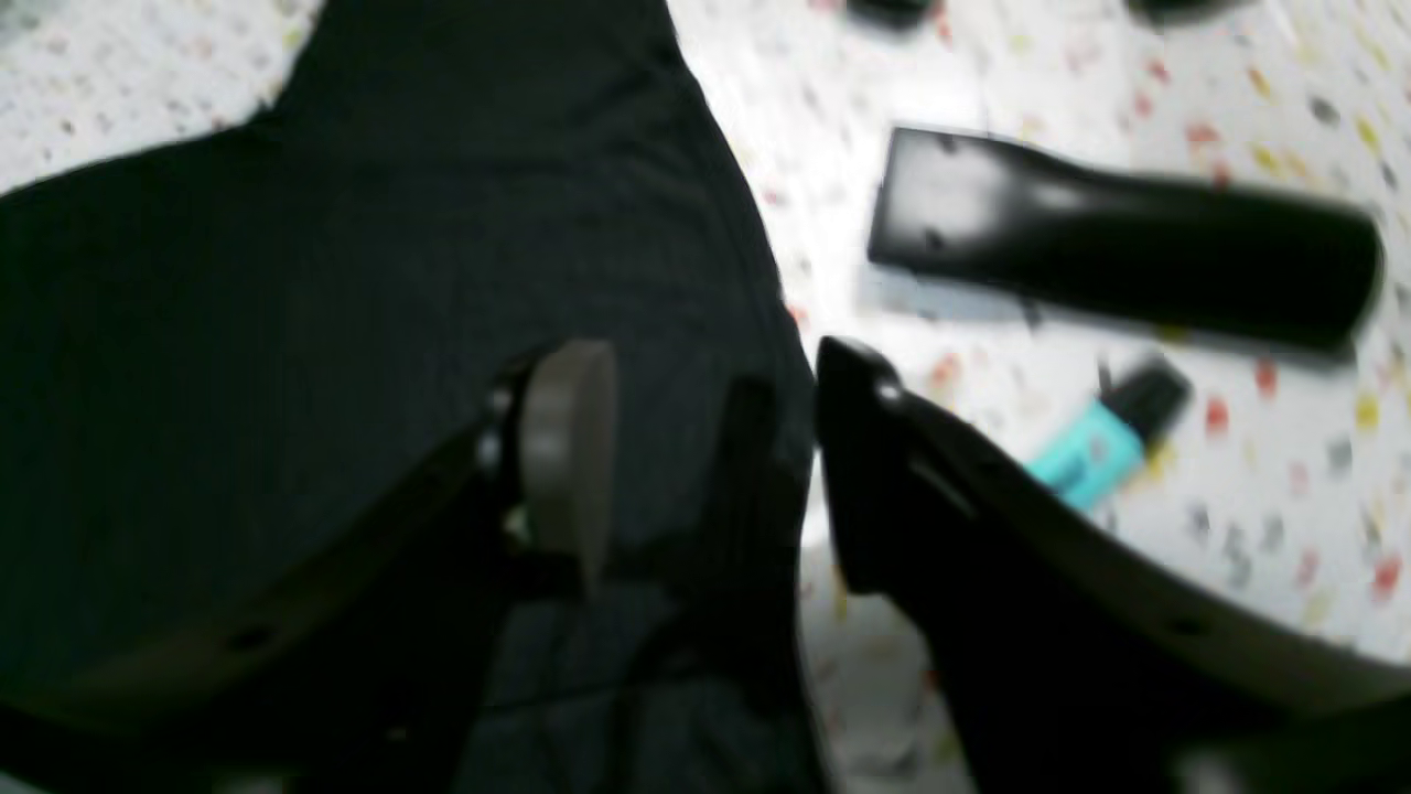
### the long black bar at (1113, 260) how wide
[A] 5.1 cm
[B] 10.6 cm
A

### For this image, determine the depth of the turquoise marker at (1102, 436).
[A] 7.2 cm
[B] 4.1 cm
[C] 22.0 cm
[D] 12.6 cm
C

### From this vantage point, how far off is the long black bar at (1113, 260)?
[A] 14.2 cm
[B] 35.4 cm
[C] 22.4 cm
C

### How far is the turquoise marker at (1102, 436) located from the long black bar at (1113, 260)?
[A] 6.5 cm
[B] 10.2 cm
A

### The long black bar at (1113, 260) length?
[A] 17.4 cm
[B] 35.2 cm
A

